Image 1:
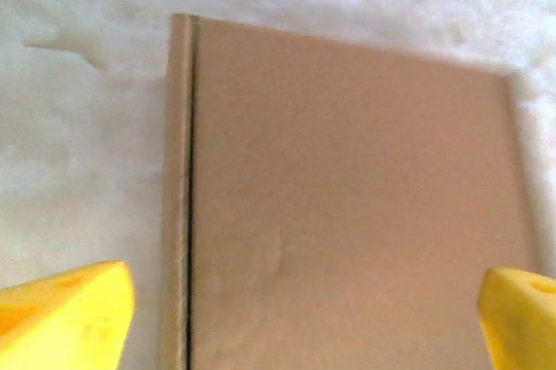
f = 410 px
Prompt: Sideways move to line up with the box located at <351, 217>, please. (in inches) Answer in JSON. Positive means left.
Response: {"left_in": -0.6}

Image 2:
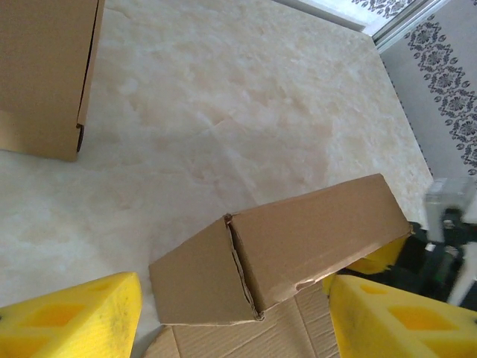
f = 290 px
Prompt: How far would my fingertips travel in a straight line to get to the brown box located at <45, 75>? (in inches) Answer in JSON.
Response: {"estimate_in": 8.9}

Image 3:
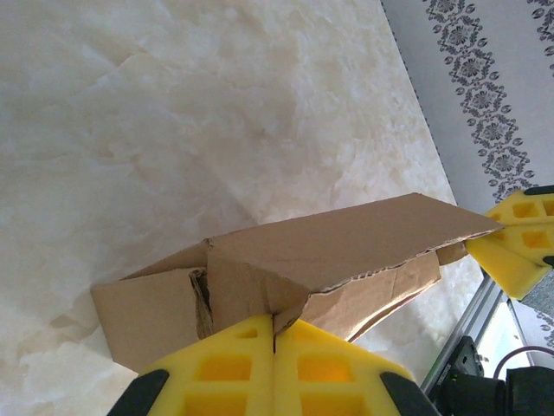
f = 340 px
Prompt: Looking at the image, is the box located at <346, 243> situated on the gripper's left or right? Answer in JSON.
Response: {"estimate": "right"}

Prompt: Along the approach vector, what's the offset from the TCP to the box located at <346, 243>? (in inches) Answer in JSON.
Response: {"estimate_in": 1.2}

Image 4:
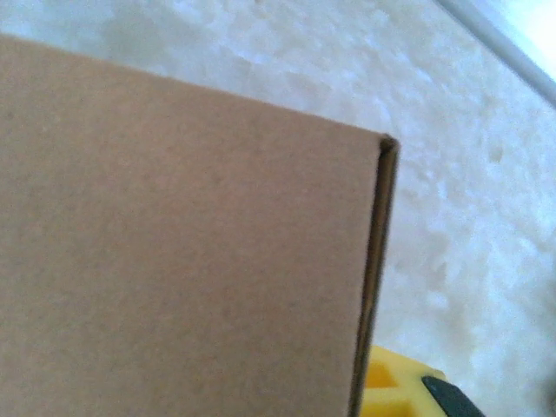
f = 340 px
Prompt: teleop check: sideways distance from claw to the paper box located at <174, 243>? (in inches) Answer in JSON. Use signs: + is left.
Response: {"left_in": 0.5}

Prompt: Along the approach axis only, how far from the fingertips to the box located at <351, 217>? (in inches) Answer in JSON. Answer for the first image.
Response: {"estimate_in": 1.8}

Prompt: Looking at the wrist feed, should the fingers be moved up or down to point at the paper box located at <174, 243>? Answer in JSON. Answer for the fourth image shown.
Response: {"estimate": "up"}

